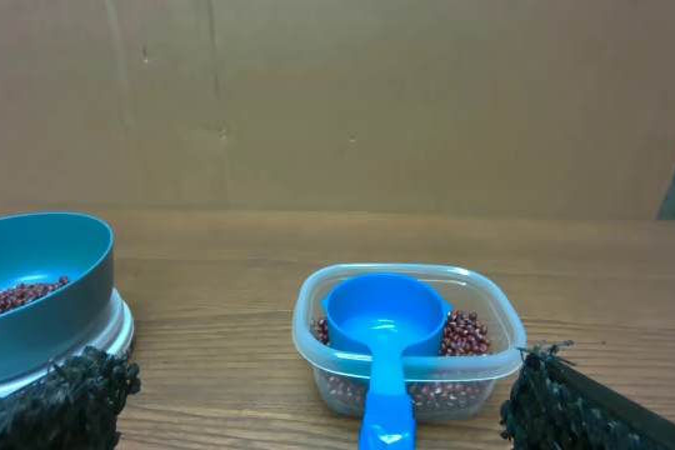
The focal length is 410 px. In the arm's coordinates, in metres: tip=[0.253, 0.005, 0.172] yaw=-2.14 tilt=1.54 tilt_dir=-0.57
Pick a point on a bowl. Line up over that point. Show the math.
Bowl: at (14, 294)
Going straight down, the gripper lands: below the image
Gap right in the image ~ -0.270 m
Gap up in the image ~ 0.213 m
Image right, in the arm's axes = (cos(yaw), sin(yaw)) = (cos(-2.14), sin(-2.14)) = (-0.539, -0.842)
Image up, in the arm's axes = (-sin(yaw), cos(yaw)) = (0.842, -0.539)
Move = gap right * image right + gap up * image up = -0.270 * (-0.539, -0.842) + 0.213 * (0.842, -0.539) = (0.325, 0.113) m
Target = tip + move = (0.253, 0.005) + (0.325, 0.113) = (0.578, 0.118) m
Distance to move = sqrt(0.325**2 + 0.113**2) = 0.344 m
Already lined up (within 0.02 m)? 0.344 >= 0.02, so no
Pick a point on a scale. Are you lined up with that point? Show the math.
Scale: at (115, 328)
Going straight down, the gripper lands: below the image
Gap right in the image ~ -0.174 m
Gap up in the image ~ 0.192 m
Image right, in the arm's axes = (cos(yaw), sin(yaw)) = (cos(-2.14), sin(-2.14)) = (-0.539, -0.842)
Image up, in the arm's axes = (-sin(yaw), cos(yaw)) = (0.842, -0.539)
Move = gap right * image right + gap up * image up = -0.174 * (-0.539, -0.842) + 0.192 * (0.842, -0.539) = (0.255, 0.043) m
Target = tip + move = (0.253, 0.005) + (0.255, 0.043) = (0.508, 0.048) m
Distance to move = sqrt(0.255**2 + 0.043**2) = 0.259 m
Lined up (within 0.02 m)? 0.259 >= 0.02, so no
